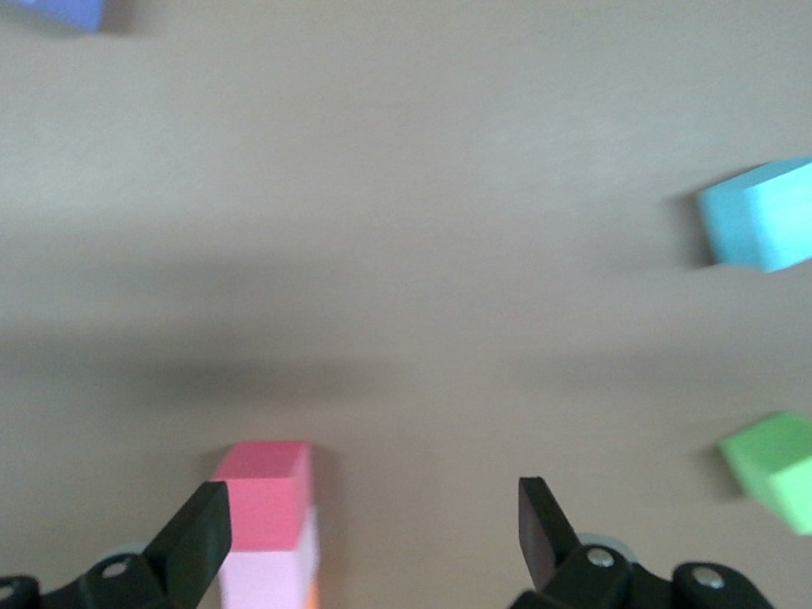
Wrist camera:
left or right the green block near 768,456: right
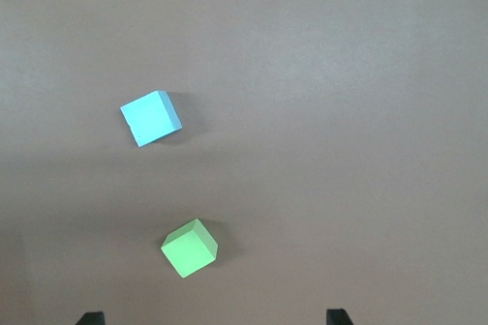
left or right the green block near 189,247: left
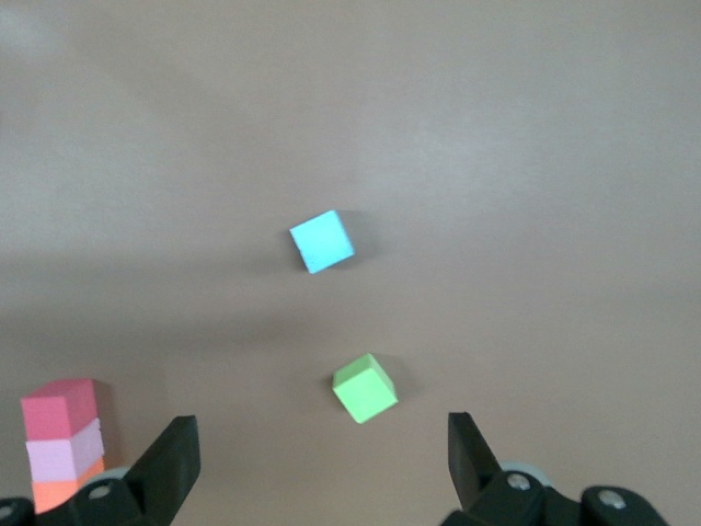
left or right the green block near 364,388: right
